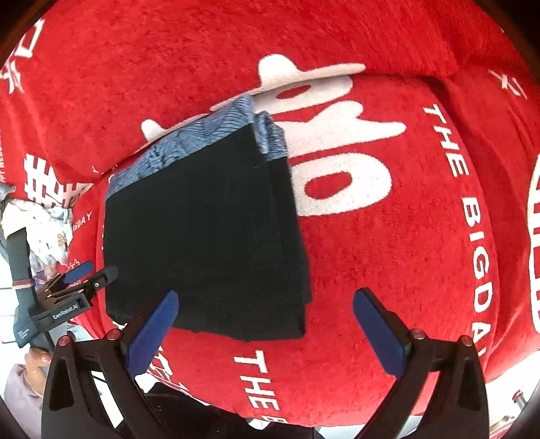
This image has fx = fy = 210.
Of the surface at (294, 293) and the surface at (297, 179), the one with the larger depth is the surface at (297, 179).
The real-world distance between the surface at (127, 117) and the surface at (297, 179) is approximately 26.4 centimeters.
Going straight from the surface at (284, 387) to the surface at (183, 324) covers 12.8 centimeters.
